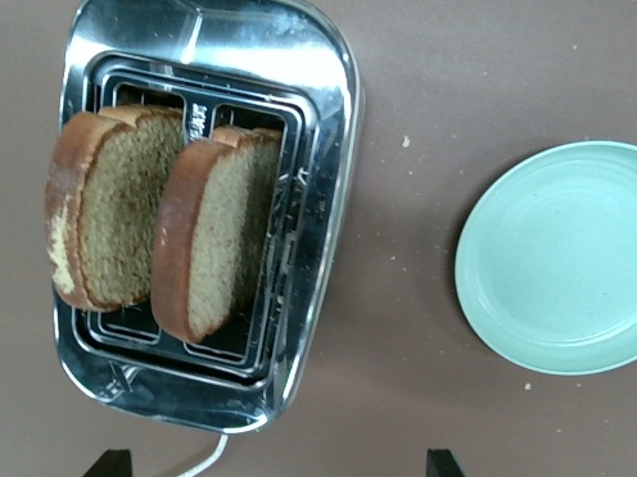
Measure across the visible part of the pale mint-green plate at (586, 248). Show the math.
True span ≈ 19.8 cm
Opposite edges: (584, 142), (584, 373)
Span in the image = 373 − 142 = 231 px
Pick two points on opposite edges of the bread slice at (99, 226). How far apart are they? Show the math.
True span ≈ 10.3 cm
Opposite edges: (81, 308), (127, 106)
Span in the image = √((127 − 81)² + (308 − 106)²) = 207 px
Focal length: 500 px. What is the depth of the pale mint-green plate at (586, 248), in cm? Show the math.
Depth = focal length × true span / span in the image = 500 × 19.8 / 231 = 42.9 cm
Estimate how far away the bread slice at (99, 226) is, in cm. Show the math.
Depth = focal length × true span / span in the image = 500 × 10.3 / 207 = 24.9 cm
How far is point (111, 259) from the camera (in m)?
0.251
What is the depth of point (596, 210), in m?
0.406
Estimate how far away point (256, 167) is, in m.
0.259
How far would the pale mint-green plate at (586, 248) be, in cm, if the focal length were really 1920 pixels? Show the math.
Depth = focal length × true span / span in the image = 1920 × 19.8 / 231 = 164.6 cm
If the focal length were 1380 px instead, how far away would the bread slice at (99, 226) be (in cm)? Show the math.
Depth = focal length × true span / span in the image = 1380 × 10.3 / 207 = 68.7 cm
